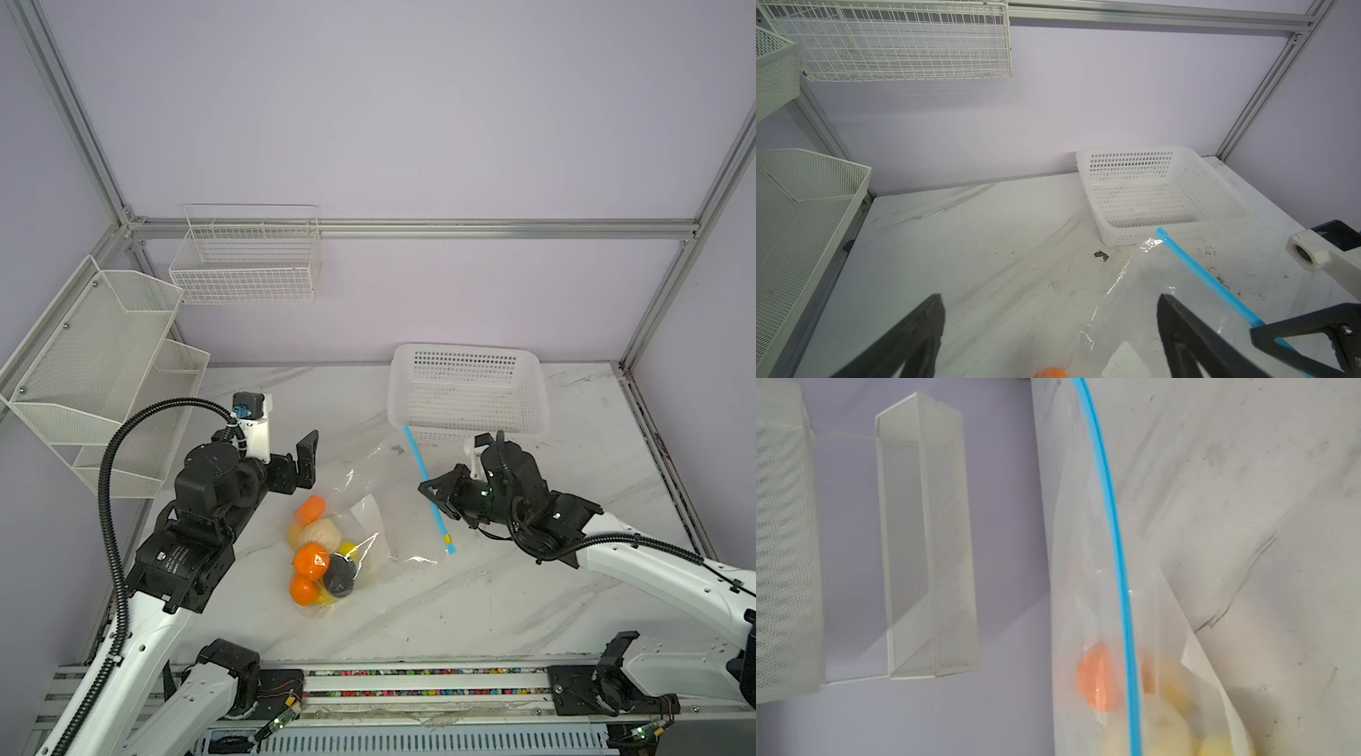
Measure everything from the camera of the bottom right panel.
depth at the spot at [1281, 416]: 10.1 inches
camera depth of the spot at [1292, 512]: 9.8 inches
depth of the spot at [1276, 545]: 10.3 inches
farther object (the spot at [1219, 527] | the spot at [1302, 661]): The spot at [1219, 527]
which nearer the spot at [1253, 470] or the spot at [831, 513]: The spot at [1253, 470]
